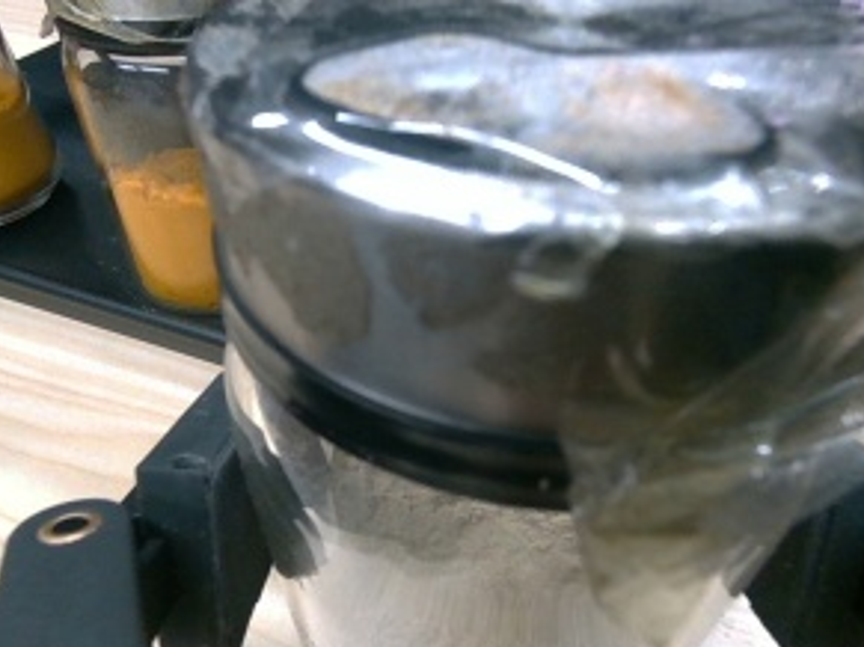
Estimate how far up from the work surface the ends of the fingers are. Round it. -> 7cm
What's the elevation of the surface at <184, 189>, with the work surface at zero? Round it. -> 6cm
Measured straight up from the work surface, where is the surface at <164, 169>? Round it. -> 6cm
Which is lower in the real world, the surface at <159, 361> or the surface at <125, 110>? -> the surface at <159, 361>
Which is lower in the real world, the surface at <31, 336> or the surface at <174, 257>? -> the surface at <31, 336>
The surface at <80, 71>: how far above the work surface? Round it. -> 9cm
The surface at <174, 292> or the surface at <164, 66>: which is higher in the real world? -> the surface at <164, 66>
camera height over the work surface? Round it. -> 16cm
